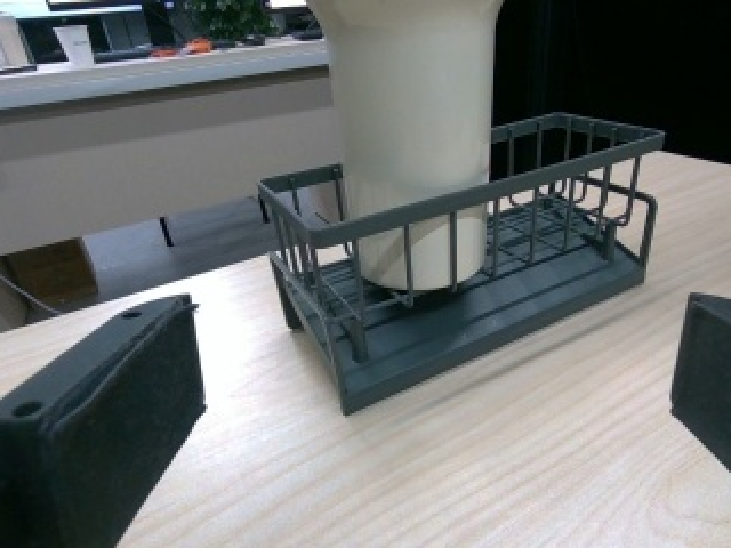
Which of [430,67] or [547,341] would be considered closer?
[430,67]

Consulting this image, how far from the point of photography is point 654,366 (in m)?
0.257

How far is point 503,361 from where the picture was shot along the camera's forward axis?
274 millimetres

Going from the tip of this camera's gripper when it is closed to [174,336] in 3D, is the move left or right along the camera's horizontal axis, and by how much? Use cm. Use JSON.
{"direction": "left", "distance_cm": 5.0}

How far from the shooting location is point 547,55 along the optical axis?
130.6cm

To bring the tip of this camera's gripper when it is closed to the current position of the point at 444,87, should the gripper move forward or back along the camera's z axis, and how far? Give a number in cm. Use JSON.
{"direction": "forward", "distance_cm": 10.1}

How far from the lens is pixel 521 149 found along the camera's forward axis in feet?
5.069

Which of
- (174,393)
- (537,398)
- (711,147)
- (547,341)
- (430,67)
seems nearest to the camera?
(174,393)

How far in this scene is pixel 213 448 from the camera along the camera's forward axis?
241 mm

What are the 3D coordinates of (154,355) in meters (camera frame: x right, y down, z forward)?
(-0.033, 0.013, 0.079)

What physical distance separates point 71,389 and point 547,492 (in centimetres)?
19.1

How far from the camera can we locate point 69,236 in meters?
1.407

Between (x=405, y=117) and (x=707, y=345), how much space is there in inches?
6.46

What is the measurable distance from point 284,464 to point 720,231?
38.9cm

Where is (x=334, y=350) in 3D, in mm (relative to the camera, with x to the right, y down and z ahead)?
(-14, 36, 237)

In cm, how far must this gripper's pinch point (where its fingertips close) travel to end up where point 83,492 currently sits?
7.4

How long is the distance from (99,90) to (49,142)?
0.614 ft

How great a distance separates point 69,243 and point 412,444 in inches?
71.48

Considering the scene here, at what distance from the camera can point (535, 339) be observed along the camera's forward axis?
289 mm

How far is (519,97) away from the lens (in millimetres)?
1467

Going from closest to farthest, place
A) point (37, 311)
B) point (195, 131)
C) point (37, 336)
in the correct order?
point (37, 336)
point (195, 131)
point (37, 311)

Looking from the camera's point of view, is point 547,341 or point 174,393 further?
point 547,341

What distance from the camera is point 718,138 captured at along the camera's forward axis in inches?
38.99

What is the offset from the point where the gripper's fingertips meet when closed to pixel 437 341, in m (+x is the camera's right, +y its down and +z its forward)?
(0.022, 0.031, 0.159)

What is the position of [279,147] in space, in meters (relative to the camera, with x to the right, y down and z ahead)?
(-0.262, -0.393, 1.550)

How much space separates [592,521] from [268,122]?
1479mm

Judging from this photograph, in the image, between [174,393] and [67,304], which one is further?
[67,304]
